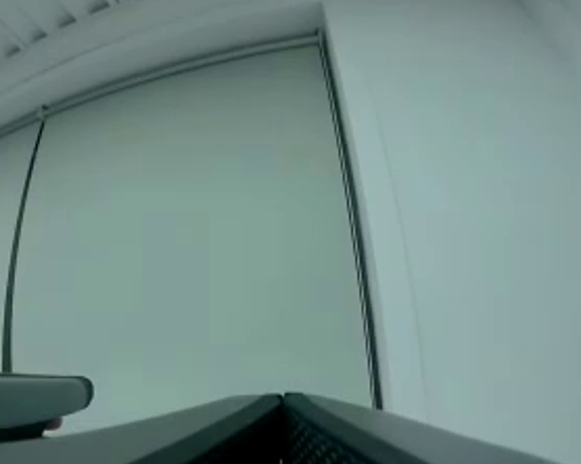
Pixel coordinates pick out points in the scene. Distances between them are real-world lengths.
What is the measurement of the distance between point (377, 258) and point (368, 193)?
20.6cm

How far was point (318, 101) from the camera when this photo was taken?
4.428ft

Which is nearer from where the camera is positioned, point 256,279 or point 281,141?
point 256,279

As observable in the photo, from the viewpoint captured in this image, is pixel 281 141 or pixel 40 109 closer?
pixel 281 141

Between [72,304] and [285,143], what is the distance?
1183mm

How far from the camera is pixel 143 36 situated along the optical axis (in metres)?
1.41

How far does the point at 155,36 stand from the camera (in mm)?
1391

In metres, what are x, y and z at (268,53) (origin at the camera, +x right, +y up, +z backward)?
(-0.107, 0.915, -1.490)

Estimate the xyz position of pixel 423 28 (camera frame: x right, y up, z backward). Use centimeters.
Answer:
(56.5, 86.2, -115.6)

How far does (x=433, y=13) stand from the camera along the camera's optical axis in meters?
1.18

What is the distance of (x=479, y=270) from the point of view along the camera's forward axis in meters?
0.84

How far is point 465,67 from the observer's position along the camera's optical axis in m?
1.06

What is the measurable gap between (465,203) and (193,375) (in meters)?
1.09

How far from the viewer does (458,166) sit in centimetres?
94.5

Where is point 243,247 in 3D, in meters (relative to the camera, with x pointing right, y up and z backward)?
(-0.178, -0.059, -1.182)

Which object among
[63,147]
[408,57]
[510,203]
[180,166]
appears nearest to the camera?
[510,203]

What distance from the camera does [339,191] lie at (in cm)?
120.2

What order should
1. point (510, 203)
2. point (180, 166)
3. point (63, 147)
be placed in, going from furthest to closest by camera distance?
point (63, 147)
point (180, 166)
point (510, 203)

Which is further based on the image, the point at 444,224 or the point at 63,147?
the point at 63,147

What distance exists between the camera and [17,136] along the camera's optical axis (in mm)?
1652

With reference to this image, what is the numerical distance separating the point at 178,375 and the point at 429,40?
1.64 meters

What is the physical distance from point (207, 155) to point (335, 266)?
731mm

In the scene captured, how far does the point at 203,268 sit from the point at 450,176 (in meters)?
0.93
